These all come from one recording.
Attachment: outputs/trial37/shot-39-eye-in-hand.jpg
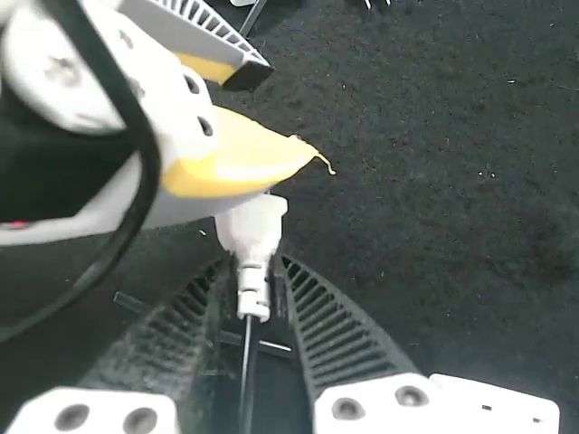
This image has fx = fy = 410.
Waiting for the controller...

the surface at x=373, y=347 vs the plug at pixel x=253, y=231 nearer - the surface at x=373, y=347
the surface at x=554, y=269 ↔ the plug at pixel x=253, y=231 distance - 16.4 cm
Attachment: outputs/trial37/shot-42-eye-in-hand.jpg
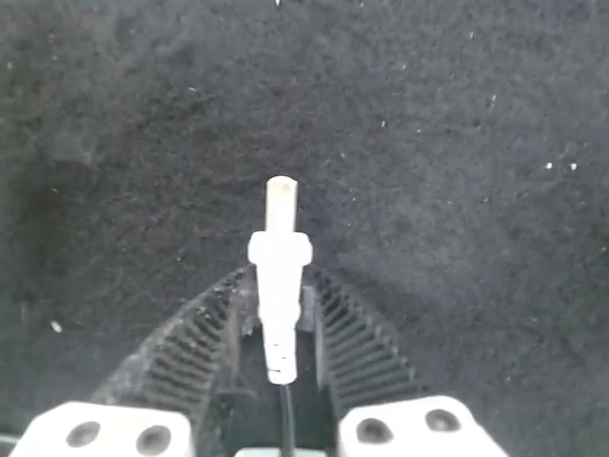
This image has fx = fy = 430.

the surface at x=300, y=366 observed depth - 12.8 cm
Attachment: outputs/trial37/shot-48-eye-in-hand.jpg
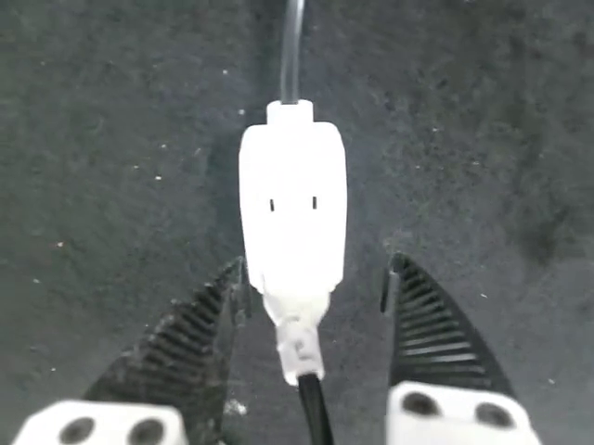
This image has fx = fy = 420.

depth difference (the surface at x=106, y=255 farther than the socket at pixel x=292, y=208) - 2.6 cm
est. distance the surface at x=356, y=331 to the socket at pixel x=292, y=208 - 7.8 cm
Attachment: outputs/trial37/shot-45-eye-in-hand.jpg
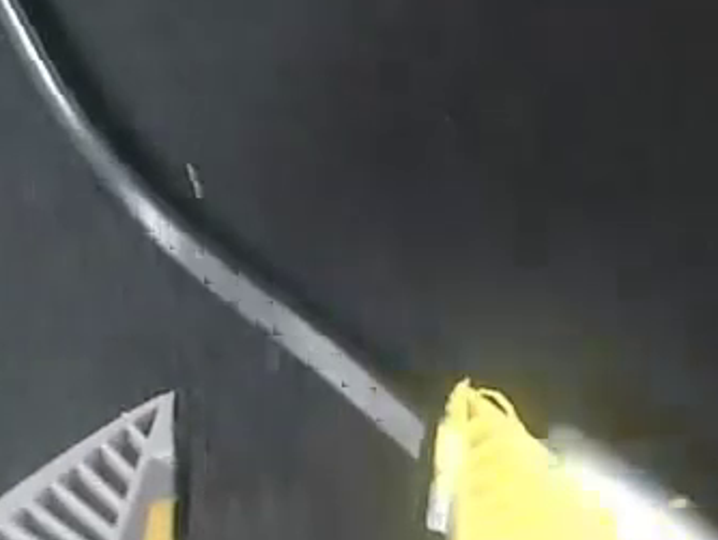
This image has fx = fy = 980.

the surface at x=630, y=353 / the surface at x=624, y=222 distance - 2.1 cm
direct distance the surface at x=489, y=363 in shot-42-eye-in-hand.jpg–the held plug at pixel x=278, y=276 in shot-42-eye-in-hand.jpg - 7.2 cm
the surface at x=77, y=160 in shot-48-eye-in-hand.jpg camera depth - 12.6 cm
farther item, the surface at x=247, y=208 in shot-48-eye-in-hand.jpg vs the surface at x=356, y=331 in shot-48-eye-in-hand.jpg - the surface at x=356, y=331 in shot-48-eye-in-hand.jpg
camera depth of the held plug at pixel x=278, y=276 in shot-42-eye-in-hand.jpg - 10.4 cm
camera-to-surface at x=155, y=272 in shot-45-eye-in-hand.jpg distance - 15.8 cm
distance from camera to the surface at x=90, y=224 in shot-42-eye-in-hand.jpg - 11.8 cm
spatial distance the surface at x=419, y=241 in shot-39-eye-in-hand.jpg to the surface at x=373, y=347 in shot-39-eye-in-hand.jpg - 12.1 cm
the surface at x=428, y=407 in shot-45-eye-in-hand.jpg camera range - 16.3 cm
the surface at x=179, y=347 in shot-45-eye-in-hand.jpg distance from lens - 16.0 cm
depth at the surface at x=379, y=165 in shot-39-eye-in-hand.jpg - 21.0 cm
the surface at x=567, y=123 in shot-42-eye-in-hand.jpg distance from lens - 11.8 cm
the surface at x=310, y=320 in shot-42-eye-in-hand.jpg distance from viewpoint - 11.0 cm
